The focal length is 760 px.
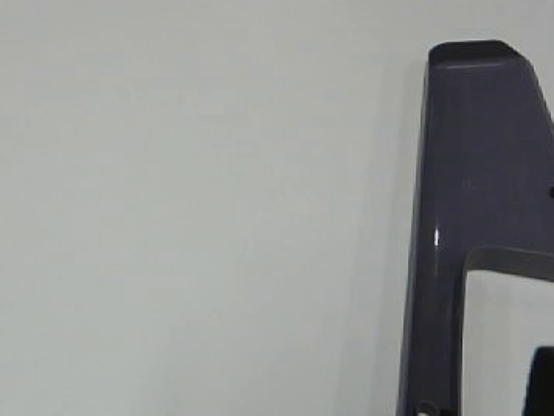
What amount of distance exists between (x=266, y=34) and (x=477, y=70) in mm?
165

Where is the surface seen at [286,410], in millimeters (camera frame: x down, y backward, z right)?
(107, -406, 5)

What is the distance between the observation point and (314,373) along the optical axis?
1.384 ft

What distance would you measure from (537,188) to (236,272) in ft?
0.691

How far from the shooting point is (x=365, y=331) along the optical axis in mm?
443

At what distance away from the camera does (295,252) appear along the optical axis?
1.559ft

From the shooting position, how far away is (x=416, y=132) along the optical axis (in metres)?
0.556

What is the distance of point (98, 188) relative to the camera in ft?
1.621

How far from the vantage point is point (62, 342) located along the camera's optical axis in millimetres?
419

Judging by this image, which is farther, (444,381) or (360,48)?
(360,48)

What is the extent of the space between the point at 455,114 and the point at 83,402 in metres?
0.331

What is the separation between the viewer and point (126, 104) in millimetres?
549

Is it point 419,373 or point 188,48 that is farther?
point 188,48

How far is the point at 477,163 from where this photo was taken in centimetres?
53.2

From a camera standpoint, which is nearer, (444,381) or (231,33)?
(444,381)

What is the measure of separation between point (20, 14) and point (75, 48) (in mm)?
64

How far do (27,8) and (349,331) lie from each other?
37.8 cm

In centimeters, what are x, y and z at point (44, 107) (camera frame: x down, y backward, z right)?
(-7.2, -53.9, -16.7)

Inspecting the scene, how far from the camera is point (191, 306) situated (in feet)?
1.450

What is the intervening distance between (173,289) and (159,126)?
0.457 ft

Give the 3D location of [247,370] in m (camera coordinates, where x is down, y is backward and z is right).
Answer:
(0.089, -0.419, -0.016)
